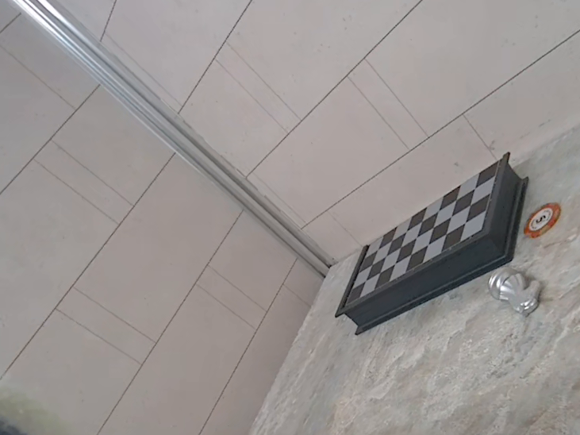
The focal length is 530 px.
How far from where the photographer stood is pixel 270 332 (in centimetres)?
92.4

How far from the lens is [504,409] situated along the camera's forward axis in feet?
1.232

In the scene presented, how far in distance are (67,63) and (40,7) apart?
0.231 ft

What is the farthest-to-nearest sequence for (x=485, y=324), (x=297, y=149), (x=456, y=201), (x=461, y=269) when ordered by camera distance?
(x=297, y=149)
(x=456, y=201)
(x=461, y=269)
(x=485, y=324)

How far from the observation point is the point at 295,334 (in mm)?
944

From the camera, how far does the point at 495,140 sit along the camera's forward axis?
677mm

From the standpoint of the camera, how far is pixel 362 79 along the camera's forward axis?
73.1 cm

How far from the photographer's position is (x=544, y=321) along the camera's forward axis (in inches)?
16.02

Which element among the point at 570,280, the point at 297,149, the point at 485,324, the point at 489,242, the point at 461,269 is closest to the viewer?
the point at 570,280

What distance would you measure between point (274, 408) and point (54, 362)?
298 millimetres

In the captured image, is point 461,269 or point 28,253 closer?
point 461,269

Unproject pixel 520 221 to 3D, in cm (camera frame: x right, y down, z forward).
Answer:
(24.0, 0.3, 53.9)

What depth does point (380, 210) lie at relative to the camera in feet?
2.832

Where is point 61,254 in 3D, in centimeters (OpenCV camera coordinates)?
(-31.1, 5.9, 83.0)

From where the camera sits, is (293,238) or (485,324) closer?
(485,324)

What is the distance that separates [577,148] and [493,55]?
14.1 cm

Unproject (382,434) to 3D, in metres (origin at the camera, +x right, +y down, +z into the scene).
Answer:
(0.089, 0.196, 0.486)

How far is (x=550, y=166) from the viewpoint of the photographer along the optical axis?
56.6cm

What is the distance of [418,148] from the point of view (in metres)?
0.750

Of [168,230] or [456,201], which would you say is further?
[168,230]

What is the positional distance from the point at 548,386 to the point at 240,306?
0.624 metres

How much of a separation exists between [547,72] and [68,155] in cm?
66.5

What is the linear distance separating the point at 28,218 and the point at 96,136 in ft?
0.519
